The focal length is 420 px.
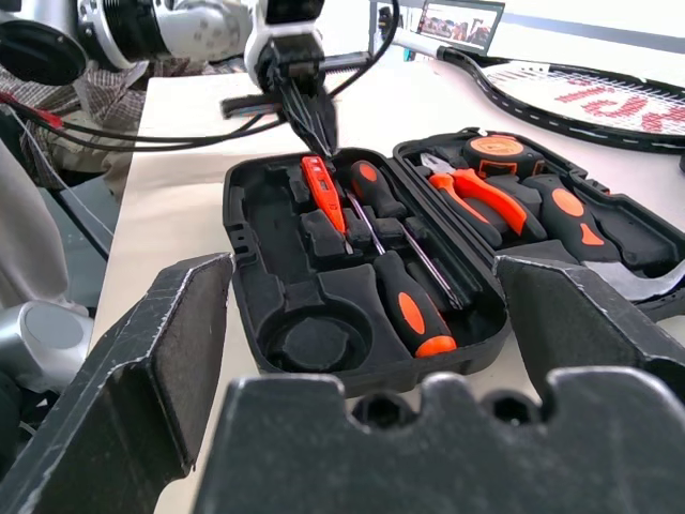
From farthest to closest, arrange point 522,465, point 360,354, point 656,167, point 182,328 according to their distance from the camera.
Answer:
point 656,167, point 360,354, point 182,328, point 522,465

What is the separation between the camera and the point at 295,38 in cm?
30.3

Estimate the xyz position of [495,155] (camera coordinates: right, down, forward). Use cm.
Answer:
(13.9, -8.7, 37.1)

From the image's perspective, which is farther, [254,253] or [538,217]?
[538,217]

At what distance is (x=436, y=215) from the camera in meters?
0.300

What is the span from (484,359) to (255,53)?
0.263m

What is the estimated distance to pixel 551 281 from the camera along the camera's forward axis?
78mm

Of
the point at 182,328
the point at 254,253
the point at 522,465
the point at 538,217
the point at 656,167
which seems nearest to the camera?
the point at 522,465

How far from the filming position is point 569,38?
0.888 meters

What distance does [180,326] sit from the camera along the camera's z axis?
0.222ft

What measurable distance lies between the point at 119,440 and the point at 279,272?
22.5cm

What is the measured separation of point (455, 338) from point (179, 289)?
0.638ft

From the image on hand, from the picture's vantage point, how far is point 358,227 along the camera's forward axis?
0.298 m

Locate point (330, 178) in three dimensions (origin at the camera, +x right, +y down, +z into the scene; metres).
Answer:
(-0.006, -0.063, 0.347)

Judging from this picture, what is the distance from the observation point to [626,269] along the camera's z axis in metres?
0.262

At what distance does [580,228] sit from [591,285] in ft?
0.829

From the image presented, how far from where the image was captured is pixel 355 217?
31.7 cm

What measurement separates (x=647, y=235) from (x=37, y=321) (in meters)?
0.513

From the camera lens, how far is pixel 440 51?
0.778 meters

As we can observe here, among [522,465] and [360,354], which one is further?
[360,354]

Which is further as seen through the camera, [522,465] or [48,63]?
[48,63]

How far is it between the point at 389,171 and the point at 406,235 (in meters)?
0.087

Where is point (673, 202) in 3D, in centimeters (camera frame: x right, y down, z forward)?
(31.0, -4.7, 38.3)
